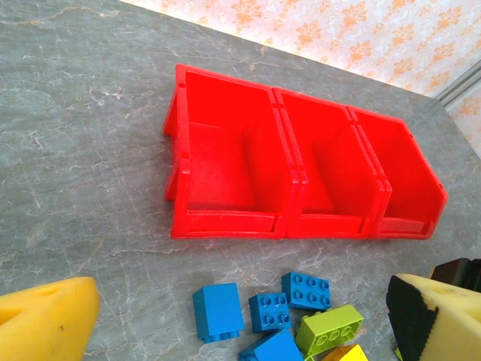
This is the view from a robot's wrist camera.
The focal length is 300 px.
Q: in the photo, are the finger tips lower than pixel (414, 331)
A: no
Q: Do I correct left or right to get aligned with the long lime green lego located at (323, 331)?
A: right
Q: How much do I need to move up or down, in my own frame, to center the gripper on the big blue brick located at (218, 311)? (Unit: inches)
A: 5.3 down
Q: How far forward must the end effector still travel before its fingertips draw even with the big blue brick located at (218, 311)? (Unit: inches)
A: 4.1
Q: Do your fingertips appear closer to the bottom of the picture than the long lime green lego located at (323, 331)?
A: no
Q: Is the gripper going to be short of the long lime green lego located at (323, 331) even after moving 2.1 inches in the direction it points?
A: yes
